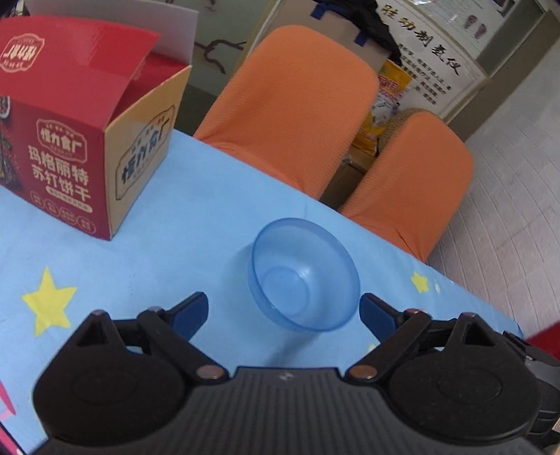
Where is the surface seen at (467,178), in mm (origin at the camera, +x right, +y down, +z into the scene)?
(621, -188, 737)

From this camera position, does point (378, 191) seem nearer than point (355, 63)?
No

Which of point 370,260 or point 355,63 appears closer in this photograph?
point 370,260

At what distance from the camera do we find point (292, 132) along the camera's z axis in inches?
26.16

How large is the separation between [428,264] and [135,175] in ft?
3.645

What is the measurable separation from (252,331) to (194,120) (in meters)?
1.270

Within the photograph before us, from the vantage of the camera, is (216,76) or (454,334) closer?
(454,334)

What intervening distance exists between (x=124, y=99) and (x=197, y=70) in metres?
1.262

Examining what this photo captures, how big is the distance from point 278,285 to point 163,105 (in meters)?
0.184

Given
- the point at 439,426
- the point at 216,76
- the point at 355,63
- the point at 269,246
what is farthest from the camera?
the point at 216,76

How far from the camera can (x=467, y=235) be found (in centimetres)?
85.2

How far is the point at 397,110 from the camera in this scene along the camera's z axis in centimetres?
100.5

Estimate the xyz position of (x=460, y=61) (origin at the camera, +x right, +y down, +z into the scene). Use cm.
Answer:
(74.7, -74.7, 76.1)

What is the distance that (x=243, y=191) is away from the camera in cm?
27.9

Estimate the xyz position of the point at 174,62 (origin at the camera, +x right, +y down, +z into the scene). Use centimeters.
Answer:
(-9.6, -14.3, 16.8)

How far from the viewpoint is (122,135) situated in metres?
0.124

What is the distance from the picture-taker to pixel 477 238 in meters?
0.797

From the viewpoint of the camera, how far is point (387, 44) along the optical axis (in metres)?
0.683

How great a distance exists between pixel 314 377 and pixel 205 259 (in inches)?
6.92

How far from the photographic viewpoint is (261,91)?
0.614 meters

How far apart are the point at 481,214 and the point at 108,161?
1.103 metres

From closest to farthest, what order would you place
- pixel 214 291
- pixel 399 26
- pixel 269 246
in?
pixel 214 291, pixel 269 246, pixel 399 26

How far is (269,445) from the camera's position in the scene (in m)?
0.037
